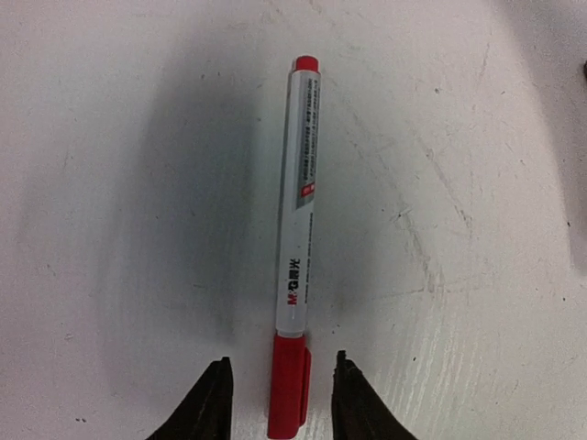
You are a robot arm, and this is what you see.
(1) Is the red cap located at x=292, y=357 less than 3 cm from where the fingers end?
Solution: Yes
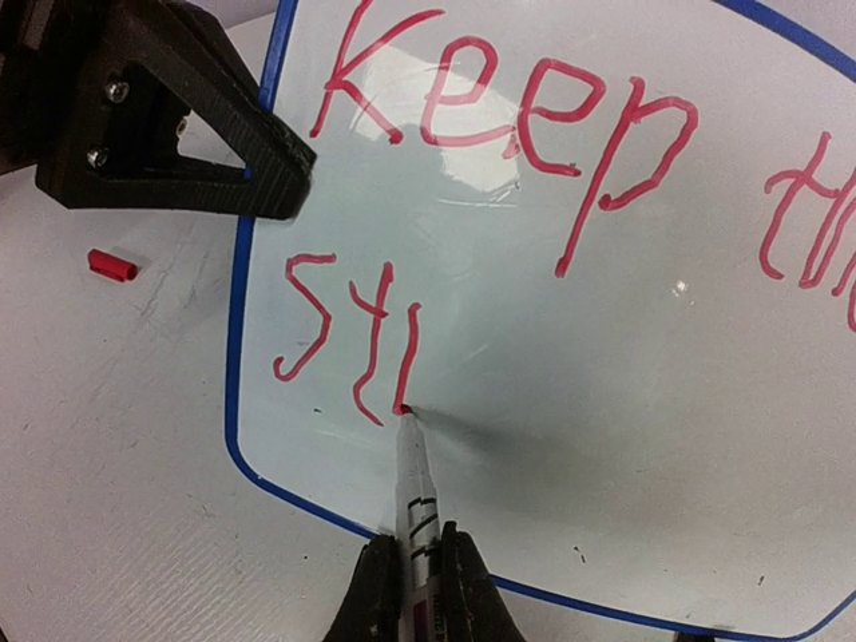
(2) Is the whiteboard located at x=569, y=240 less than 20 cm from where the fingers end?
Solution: Yes
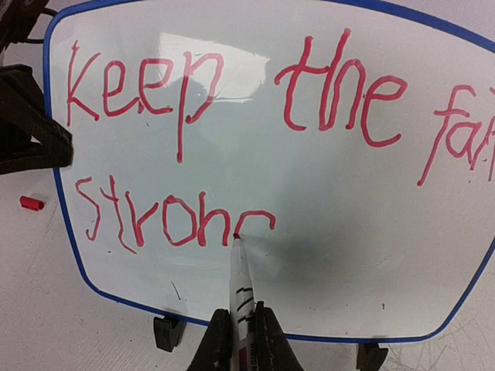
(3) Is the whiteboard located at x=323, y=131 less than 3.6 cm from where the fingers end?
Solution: No
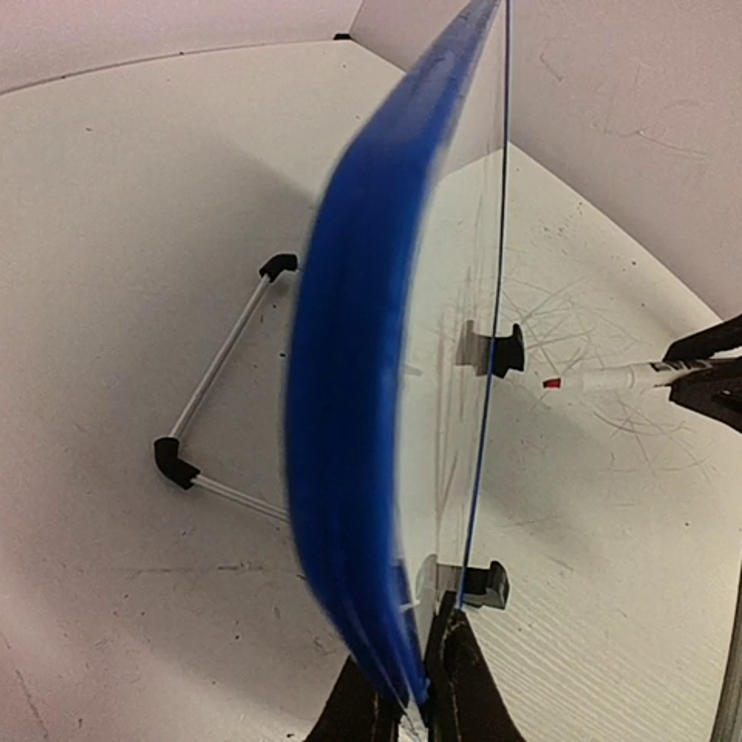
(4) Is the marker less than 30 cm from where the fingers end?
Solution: Yes
